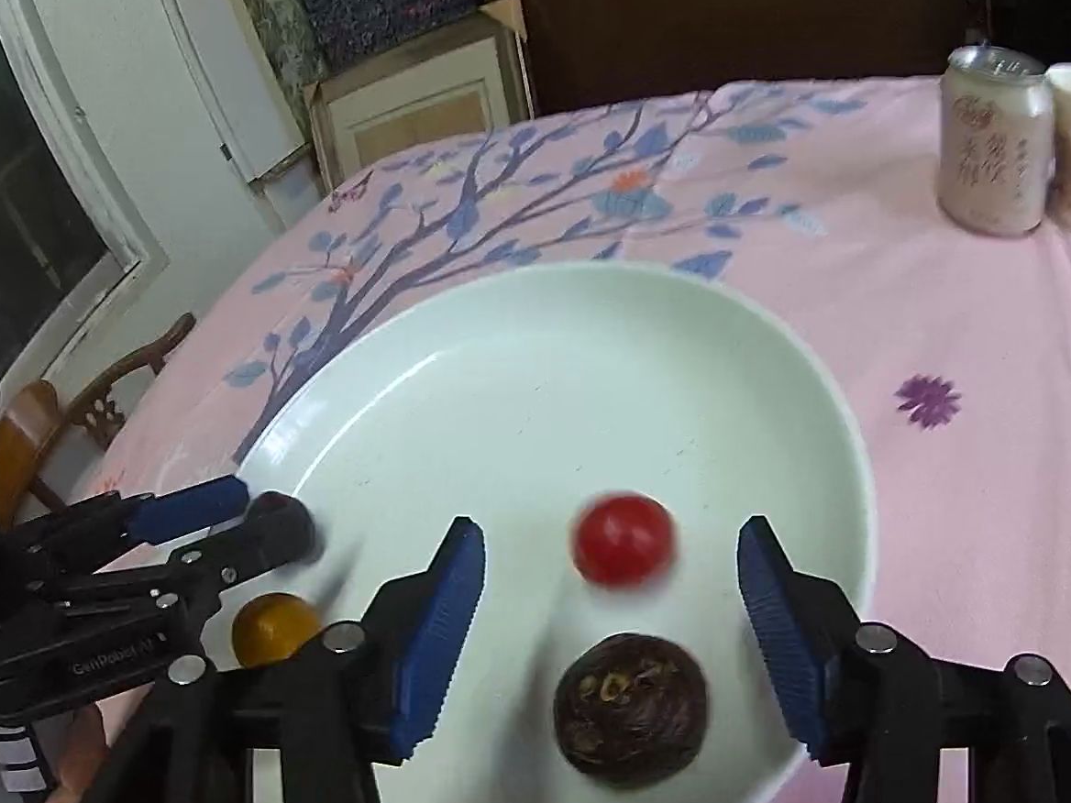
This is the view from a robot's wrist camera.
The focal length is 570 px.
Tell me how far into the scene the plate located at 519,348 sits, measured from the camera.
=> 257 millimeters.
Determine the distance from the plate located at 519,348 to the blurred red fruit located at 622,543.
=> 128 millimeters.
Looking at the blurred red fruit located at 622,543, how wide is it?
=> 31 millimeters.
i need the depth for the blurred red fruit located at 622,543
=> 154 millimeters.
